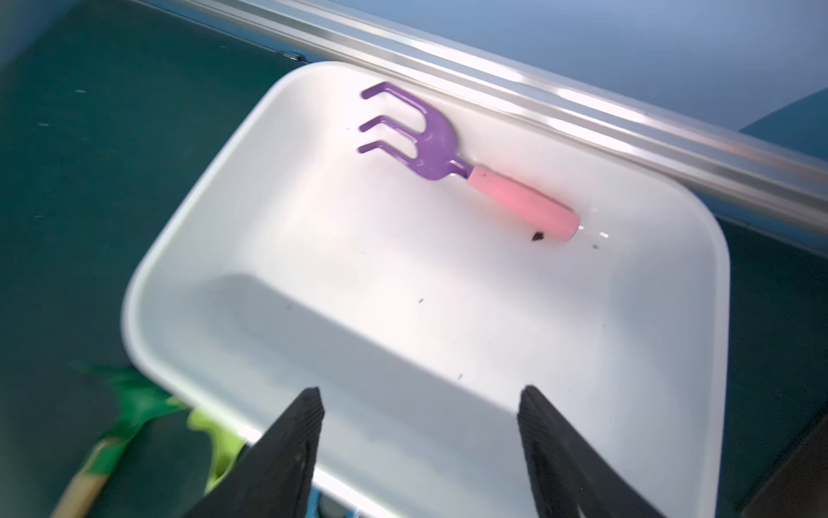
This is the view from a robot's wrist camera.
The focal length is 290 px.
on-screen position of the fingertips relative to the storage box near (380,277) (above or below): Below
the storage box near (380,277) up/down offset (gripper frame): Down: 4.8 cm
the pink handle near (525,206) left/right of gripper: Right
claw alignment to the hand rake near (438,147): Right: 2.1 cm, then up: 4.9 cm
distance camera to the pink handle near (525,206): 24.9 cm
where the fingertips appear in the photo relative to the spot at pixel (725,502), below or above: Above
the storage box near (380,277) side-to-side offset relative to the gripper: Left: 3.0 cm
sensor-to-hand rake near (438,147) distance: 25.5 cm
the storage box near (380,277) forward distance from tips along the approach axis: 16.0 cm
